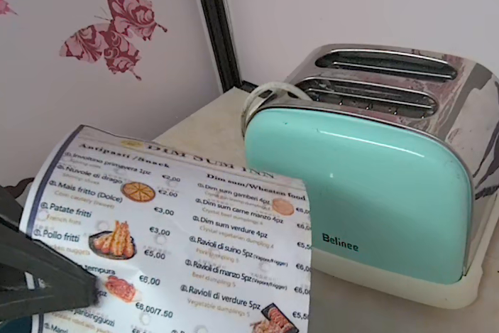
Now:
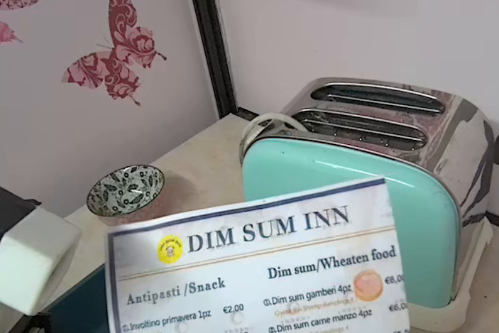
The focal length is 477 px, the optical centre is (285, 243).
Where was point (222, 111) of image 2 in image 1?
[226, 85]
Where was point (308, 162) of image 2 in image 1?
[312, 132]
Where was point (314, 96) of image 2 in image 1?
[318, 63]
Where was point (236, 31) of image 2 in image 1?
[238, 0]
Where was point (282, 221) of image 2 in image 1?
moved
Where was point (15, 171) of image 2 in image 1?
[15, 149]
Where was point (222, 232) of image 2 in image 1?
moved
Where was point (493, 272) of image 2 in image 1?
out of view
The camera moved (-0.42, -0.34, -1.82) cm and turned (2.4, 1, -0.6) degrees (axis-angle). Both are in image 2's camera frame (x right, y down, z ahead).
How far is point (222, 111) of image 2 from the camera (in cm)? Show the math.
Same point in image 1: (226, 85)
Lens distortion: small, but non-square pixels can throw off triangulation
Depth by eye ≈ 98.2 cm
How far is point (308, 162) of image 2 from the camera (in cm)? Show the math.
Same point in image 1: (312, 132)
Lens distortion: small, but non-square pixels can throw off triangulation
Depth by eye ≈ 48.3 cm
